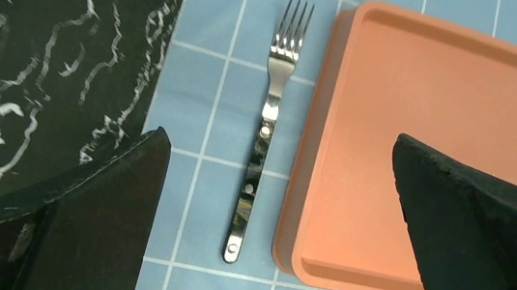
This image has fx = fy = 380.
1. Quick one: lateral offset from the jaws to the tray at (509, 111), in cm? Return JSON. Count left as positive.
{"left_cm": -21.2}
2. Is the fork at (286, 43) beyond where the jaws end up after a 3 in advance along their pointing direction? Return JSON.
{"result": true}
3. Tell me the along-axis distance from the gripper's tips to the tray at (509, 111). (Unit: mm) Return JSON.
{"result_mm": 133}
